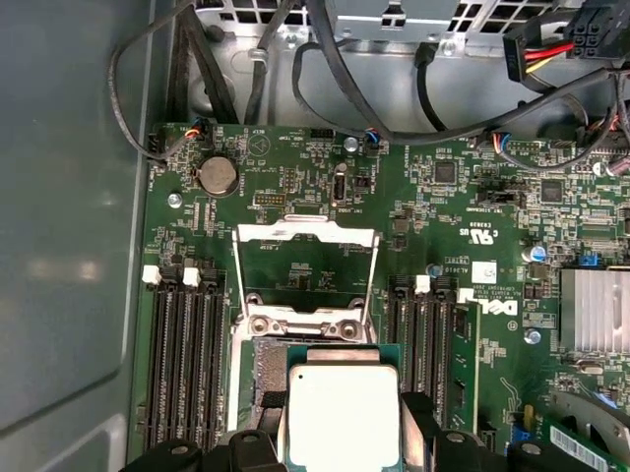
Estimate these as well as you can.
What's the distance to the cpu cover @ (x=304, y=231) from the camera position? around 206 millimetres
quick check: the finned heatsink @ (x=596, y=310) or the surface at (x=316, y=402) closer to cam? the surface at (x=316, y=402)
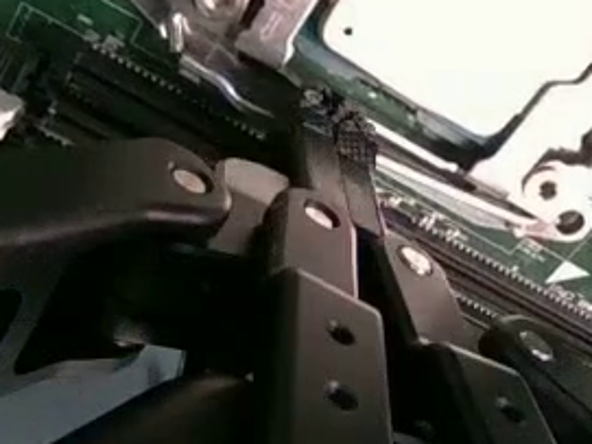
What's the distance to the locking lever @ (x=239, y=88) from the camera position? around 153 millimetres
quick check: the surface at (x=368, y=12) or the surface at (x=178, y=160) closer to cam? the surface at (x=178, y=160)
